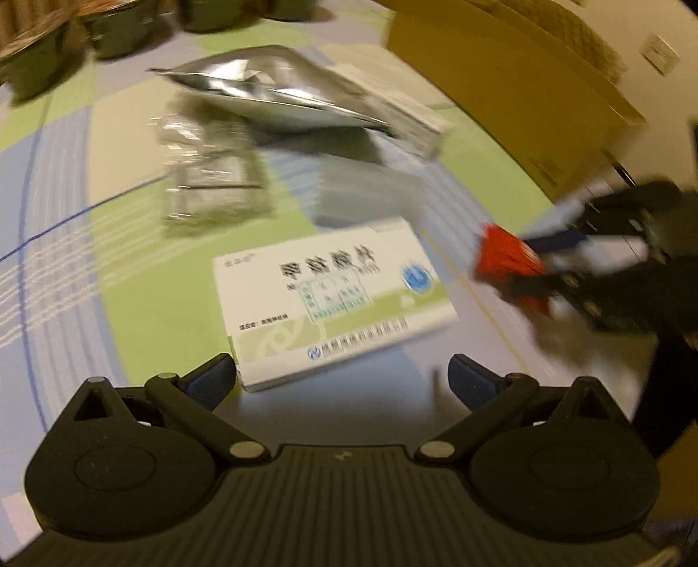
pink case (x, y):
not found
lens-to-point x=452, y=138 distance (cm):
32.2
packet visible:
Y
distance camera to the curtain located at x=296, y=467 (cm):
curtain not found
